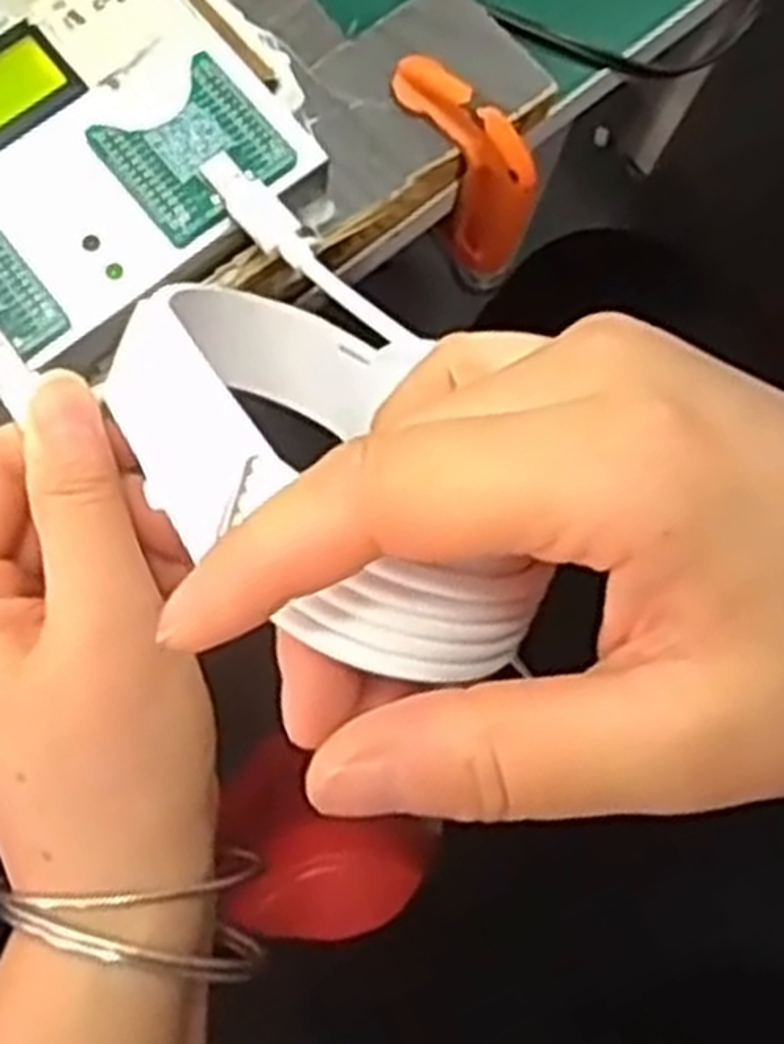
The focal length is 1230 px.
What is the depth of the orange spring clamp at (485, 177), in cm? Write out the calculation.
Edge pixels: (417, 55), (499, 277)
Actual size ≈ 7.2 cm
Apparent size = √((499 − 417)² + (277 − 55)²) = 237 px
Distance from the camera = focal length × actual size ÷ apparent size = 1230 × 7.2 ÷ 237 = 37.4 cm
